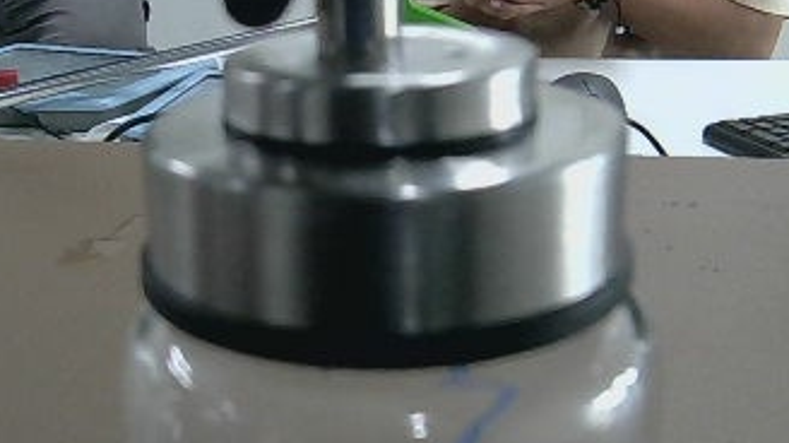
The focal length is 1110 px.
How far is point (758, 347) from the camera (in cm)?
41.3
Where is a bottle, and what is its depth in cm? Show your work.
Location: (388, 393)
Opposite edges: (150, 216), (619, 216)
Span in the image = 619 - 150 = 469 px
True span ~ 4.6 cm
Depth = focal length * true span / span in the image = 1110 * 4.6 / 469 = 10.9 cm
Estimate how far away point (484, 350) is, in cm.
9.9
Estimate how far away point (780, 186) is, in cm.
57.2
